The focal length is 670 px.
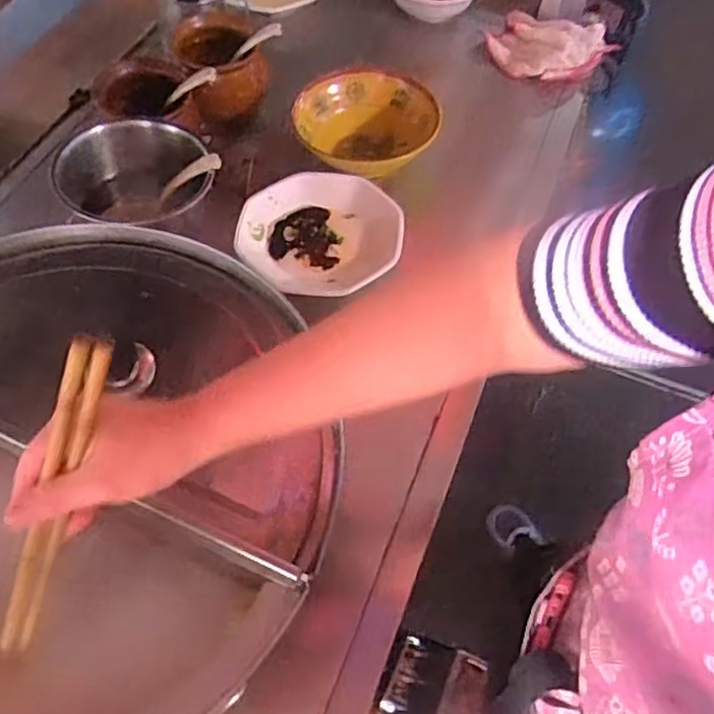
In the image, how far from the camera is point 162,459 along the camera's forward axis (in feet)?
1.227

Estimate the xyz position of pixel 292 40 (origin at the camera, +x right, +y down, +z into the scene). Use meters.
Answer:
(-0.094, -0.463, 0.977)

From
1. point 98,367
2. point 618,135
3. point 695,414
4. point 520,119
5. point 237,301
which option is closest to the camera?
point 695,414

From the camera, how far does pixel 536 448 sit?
135.3 cm

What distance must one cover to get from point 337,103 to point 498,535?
886mm

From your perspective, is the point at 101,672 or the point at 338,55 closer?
the point at 101,672

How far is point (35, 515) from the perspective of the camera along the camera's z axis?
36.5cm

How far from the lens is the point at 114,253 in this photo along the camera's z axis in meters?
0.633

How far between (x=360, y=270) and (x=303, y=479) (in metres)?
0.255

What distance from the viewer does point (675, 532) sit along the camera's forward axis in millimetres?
288

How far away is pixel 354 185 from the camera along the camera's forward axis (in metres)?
0.772

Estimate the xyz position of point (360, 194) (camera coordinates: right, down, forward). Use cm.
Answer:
(0.4, -18.6, 76.7)

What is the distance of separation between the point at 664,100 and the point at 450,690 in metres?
1.275

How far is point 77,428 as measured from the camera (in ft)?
1.155

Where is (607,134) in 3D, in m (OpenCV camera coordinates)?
(0.527, -0.467, 1.404)

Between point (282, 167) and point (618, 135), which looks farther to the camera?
point (618, 135)

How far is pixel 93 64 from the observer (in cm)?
93.1

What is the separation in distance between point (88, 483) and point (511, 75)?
81.9 cm

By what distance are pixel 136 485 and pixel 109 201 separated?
0.470 metres

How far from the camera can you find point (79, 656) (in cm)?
53.4

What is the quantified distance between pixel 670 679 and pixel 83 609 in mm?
442

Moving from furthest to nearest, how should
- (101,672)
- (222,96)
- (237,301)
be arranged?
(222,96) > (237,301) > (101,672)

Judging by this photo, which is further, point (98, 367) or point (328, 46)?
point (328, 46)
